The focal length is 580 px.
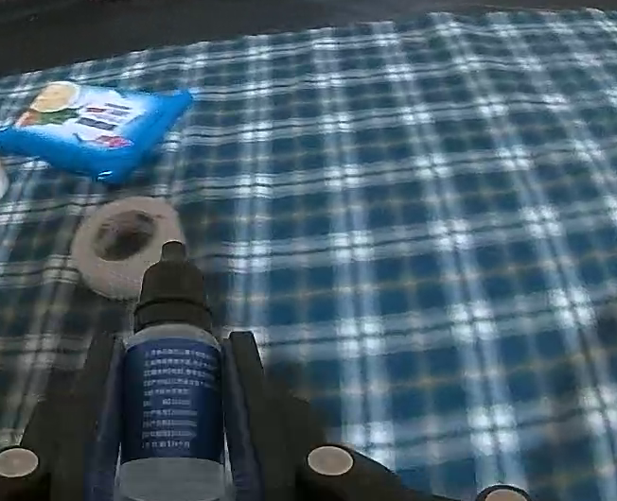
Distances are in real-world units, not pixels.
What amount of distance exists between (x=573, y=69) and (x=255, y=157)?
0.609 feet

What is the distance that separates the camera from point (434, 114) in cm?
27.1

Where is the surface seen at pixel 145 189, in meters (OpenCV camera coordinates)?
(-0.072, -0.027, 0.251)

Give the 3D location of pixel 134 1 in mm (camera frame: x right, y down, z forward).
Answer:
(-127, -190, 401)

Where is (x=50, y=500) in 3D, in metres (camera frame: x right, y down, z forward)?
(-0.033, 0.035, 0.068)

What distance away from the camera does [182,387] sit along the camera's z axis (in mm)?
106

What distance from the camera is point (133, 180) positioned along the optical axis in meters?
0.256

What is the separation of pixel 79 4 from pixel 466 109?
1.053 ft

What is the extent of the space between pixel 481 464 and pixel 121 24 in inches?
14.22

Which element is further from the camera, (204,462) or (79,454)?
(204,462)

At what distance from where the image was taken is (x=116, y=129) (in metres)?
0.250

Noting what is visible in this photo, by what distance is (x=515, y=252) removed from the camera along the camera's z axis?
0.211 metres

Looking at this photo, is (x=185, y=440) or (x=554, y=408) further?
(x=554, y=408)

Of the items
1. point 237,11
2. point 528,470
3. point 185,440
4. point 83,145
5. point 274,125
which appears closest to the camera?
point 185,440

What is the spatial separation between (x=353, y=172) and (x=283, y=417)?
169mm

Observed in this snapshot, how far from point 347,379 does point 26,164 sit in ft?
0.652

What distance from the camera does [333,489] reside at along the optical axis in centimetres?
7.4

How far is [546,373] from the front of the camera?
0.177m

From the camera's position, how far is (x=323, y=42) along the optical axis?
1.076ft

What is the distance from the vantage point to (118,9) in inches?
15.49

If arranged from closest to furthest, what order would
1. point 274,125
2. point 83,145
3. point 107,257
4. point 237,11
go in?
point 107,257, point 83,145, point 274,125, point 237,11

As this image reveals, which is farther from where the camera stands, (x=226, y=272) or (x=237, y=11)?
(x=237, y=11)

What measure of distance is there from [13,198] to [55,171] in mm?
25
